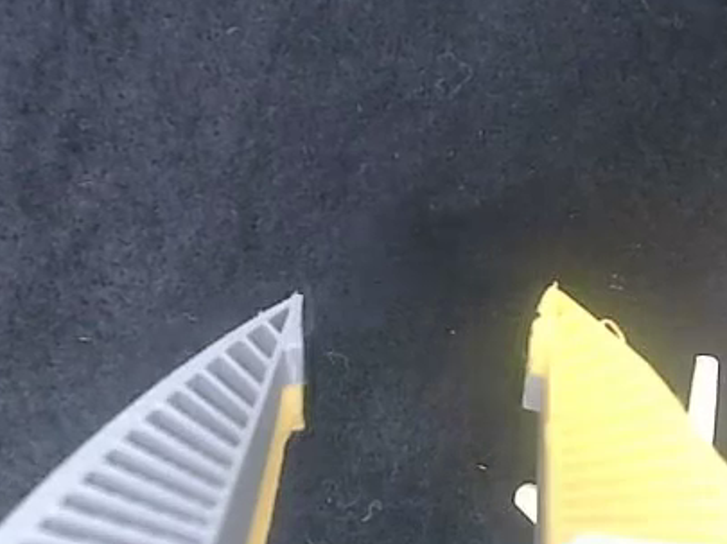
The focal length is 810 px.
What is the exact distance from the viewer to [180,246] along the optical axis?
0.15m

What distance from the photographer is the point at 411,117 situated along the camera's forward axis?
0.474ft

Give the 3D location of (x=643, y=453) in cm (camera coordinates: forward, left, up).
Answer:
(9.5, -3.2, -2.1)

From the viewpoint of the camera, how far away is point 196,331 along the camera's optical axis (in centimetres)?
15.7

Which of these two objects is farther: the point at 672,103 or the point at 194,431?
the point at 672,103

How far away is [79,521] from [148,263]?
0.07 m

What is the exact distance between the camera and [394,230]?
15.1 centimetres

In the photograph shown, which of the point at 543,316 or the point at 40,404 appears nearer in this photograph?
the point at 543,316

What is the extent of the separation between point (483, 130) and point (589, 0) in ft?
0.10

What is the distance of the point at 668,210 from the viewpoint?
15.1 centimetres

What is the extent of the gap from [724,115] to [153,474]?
115 mm

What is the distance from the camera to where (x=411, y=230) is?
15.1 cm

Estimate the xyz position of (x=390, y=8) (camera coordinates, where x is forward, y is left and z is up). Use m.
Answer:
(0.138, -0.005, 0.046)

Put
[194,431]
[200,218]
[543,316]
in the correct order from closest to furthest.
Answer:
[194,431] < [543,316] < [200,218]

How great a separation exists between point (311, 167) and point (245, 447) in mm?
62

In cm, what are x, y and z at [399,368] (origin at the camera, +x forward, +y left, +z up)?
(16.0, -0.7, -1.9)

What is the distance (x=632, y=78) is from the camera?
0.469 ft

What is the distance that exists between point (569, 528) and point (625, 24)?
9.3 cm

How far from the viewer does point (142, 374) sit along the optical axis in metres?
0.16

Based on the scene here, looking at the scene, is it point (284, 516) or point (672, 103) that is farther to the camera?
point (284, 516)

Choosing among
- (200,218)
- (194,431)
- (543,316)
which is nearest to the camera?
(194,431)

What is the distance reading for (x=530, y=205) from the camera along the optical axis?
15.0 cm
